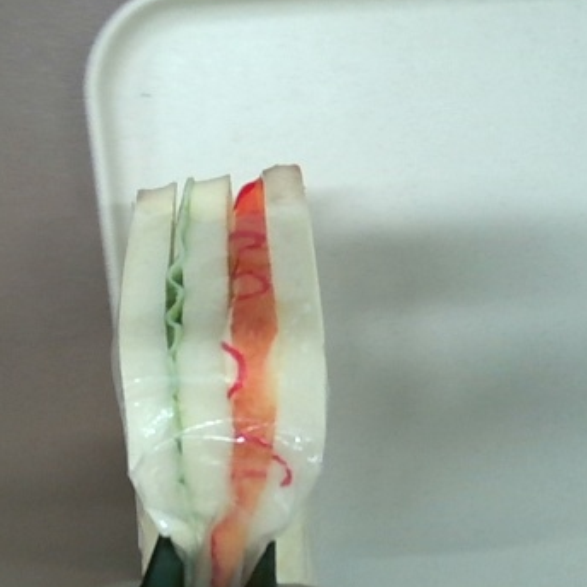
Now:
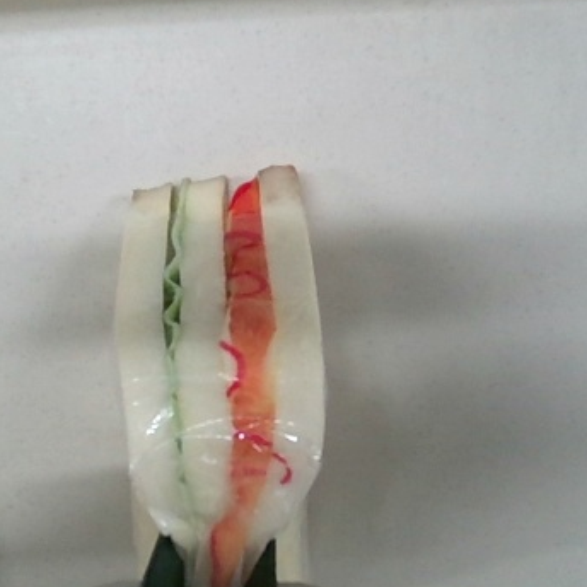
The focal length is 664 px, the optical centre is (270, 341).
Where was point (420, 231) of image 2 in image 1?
[560, 189]
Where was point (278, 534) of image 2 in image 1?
moved
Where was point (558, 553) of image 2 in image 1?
out of view
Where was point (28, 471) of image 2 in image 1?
hidden
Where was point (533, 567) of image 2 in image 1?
out of view
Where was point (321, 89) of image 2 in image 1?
[483, 66]
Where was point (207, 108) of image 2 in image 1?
[387, 82]
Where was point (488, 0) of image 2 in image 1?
out of view
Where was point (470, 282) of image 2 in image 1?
out of view
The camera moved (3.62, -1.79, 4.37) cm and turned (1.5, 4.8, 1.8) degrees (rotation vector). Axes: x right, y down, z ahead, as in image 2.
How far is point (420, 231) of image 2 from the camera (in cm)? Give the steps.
In image 1: (560, 189)
Lens distortion: small
With the camera's turn undone = (560, 189) rotated by (-1.5, -4.8, -1.8) degrees = (490, 204)
Parallax in x = 490 − 420 = 70 px
Pixels from centre = 490 − 270 = 220 px
Depth = (focal length × move right − pixels from centre × move ahead) / parallax = (664 × 3.62 − 220 × 4.37) / 70 = (2403.68 − 961.4) / 70 = 1442.28 / 70 = 20.6 cm
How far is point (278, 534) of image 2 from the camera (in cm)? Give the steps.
In image 1: it moved, so can't triangulate
Depth by eye ≈ 14.1 cm
